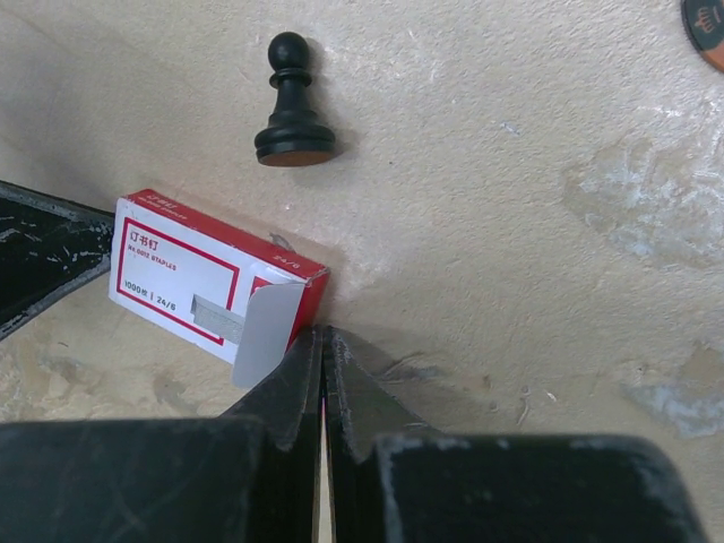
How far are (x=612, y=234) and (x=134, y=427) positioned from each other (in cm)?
11.6

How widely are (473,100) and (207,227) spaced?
8.1 cm

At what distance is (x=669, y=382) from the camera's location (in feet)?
0.41

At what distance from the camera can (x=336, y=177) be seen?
0.14 m

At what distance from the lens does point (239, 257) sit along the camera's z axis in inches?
5.37

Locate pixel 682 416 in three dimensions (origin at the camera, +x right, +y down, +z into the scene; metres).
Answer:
(0.079, 0.036, 0.125)

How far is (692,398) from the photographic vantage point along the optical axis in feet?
0.40

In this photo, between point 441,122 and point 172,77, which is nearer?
point 441,122

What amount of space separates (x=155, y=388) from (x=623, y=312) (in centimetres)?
15.9

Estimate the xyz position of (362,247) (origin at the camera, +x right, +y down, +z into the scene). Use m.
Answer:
(0.000, -0.007, 0.141)

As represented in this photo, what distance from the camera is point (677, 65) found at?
107mm

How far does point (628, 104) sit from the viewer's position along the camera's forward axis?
0.11m

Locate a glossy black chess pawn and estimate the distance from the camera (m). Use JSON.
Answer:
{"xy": [292, 102], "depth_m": 0.124}

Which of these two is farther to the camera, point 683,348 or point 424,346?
point 424,346

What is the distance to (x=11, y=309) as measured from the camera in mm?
133

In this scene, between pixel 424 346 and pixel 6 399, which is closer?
pixel 424 346

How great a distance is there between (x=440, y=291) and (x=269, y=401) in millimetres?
65

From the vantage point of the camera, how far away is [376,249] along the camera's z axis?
0.14 m
